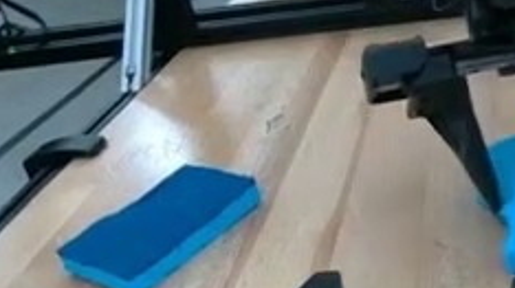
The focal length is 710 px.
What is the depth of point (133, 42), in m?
0.68
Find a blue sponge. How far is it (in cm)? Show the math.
Location: (146, 240)
Opposite edges: (91, 280), (233, 176)
Size in the image = √((233 − 91)² + (280 − 176)²) = 176 px
Actual size ≈ 10.8 cm
Distance from the camera = focal length × actual size / size in the image = 710 × 10.8 / 176 = 43.6 cm
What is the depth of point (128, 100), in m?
0.64
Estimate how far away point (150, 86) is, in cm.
66.8
